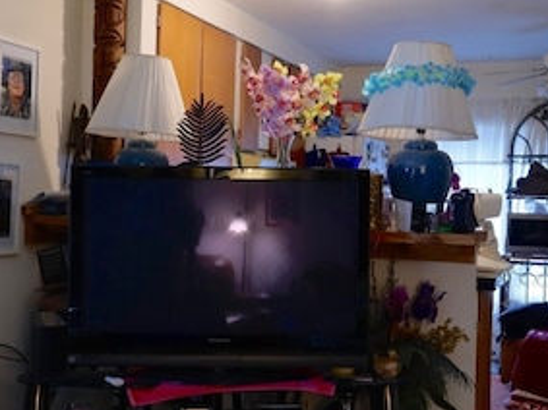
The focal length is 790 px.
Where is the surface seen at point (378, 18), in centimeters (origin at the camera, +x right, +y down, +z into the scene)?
(61, -109, 464)

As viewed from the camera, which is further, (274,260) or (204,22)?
(204,22)

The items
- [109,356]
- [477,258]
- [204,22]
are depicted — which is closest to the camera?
[109,356]

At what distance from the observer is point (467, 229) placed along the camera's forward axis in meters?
2.81

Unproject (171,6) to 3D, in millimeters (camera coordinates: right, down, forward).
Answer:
(-481, -927, 3662)

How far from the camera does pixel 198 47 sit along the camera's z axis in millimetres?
3943

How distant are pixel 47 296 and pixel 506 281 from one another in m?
3.93

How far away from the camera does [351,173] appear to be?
248cm

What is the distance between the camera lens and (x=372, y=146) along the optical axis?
6.04 m

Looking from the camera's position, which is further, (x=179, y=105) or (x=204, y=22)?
(x=204, y=22)

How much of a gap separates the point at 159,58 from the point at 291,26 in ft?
7.04

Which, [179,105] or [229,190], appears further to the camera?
[179,105]

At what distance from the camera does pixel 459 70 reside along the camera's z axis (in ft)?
8.96

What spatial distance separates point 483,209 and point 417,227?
0.53 meters

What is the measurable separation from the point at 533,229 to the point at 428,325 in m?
3.25

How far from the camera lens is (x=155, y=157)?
2817mm

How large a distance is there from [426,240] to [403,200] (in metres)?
0.18

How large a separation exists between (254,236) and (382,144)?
3827 millimetres

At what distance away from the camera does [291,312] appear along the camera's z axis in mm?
2469

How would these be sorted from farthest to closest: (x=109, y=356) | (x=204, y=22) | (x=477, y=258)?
1. (x=204, y=22)
2. (x=477, y=258)
3. (x=109, y=356)

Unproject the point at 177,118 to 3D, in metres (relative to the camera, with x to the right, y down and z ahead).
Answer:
(-0.36, -0.32, 2.91)

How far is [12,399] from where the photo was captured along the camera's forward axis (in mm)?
3069

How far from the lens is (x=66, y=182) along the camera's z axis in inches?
132
